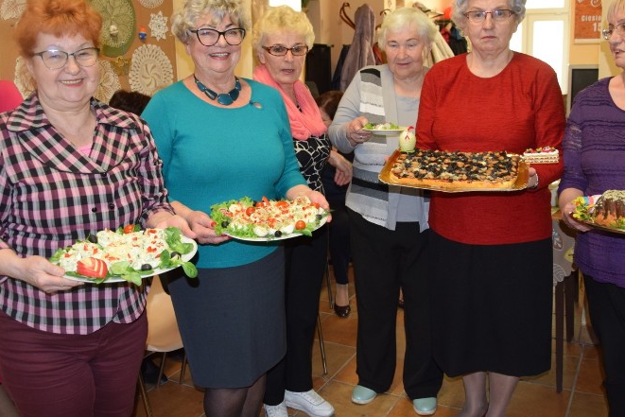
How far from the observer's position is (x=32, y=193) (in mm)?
1529

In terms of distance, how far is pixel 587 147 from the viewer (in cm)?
208

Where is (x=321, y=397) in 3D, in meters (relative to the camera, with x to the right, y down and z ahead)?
(0.04, 0.88, 2.89)

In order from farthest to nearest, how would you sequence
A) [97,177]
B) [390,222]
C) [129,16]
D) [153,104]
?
[129,16] → [390,222] → [153,104] → [97,177]

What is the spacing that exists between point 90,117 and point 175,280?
1.99 feet

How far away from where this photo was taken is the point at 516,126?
214cm

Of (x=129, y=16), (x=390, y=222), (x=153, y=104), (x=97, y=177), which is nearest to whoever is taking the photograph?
(x=97, y=177)

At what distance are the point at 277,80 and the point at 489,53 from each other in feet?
2.97

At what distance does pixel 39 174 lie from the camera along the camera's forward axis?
1542mm

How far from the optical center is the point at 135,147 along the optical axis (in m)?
1.75

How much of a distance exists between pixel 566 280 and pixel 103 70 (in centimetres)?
278

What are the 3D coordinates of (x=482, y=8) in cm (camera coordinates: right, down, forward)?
(60, -71, 214)

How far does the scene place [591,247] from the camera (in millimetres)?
2084

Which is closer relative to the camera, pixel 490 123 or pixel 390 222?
pixel 490 123

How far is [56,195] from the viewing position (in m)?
1.55

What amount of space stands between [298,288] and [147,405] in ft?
2.48

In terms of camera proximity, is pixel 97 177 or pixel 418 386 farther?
pixel 418 386

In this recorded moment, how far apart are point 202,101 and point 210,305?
26.1 inches

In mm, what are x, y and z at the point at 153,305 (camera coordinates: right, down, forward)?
(-715, 438, 2790)

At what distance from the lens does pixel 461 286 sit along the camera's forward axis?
2306 mm

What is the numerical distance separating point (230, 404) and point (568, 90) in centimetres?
368

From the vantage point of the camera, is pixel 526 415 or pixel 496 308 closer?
pixel 496 308

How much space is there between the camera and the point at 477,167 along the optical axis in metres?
2.08
